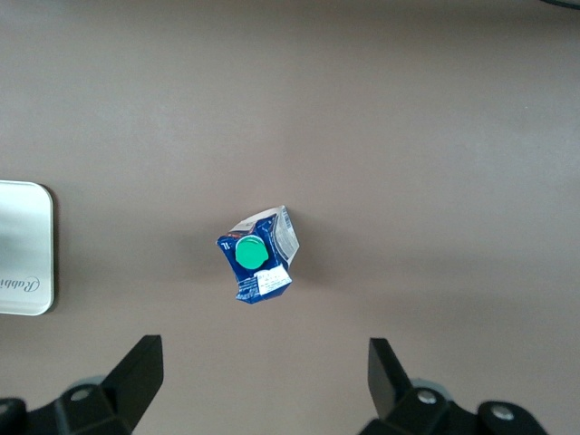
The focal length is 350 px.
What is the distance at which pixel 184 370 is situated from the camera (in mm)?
585

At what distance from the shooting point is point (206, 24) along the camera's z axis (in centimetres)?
51.7

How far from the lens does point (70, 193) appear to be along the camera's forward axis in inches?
21.90

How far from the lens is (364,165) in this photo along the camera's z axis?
0.533m

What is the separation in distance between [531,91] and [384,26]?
23.6 centimetres

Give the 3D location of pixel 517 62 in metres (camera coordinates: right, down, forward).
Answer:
(0.329, -0.228, 0.507)

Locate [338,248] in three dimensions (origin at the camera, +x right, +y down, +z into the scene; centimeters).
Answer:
(7.2, 4.7, 55.0)

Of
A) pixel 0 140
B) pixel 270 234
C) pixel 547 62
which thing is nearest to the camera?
pixel 270 234

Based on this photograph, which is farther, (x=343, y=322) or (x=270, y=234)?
(x=343, y=322)

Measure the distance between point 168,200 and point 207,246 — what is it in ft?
0.308

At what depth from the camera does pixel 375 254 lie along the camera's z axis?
0.548 metres

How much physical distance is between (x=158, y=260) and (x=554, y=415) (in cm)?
69.0

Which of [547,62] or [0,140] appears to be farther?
[0,140]

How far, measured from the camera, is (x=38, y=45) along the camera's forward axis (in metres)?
0.531

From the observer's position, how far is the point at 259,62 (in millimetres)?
521

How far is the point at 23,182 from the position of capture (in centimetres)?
55.2

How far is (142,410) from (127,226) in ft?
1.572
